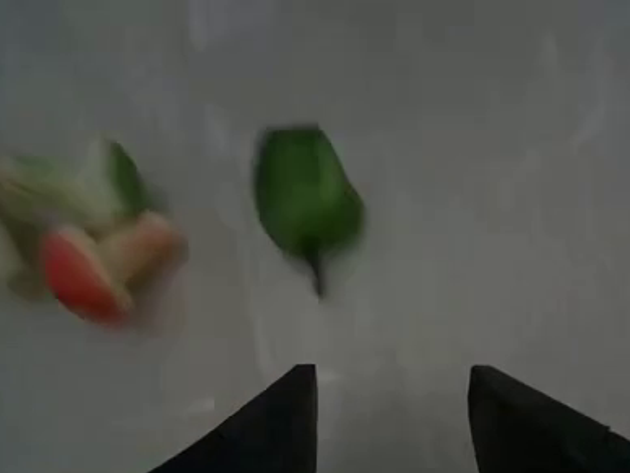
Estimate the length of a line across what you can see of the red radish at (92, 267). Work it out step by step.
Real size: about 2.8 cm
Opposite edges: (62, 303), (132, 223)
Size in pixels = sqrt((132 - 62)^2 + (303 - 223)^2) = 106 px
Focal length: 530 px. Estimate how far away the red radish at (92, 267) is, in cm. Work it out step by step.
Distance = focal length * real size / size in pixels = 530 * 2.8 / 106 = 14.0 cm
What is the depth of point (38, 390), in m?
0.151
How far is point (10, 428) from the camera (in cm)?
14.9
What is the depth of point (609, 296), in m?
0.136
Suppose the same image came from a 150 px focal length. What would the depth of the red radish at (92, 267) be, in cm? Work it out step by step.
Distance = focal length * real size / size in pixels = 150 * 2.8 / 106 = 4.0 cm
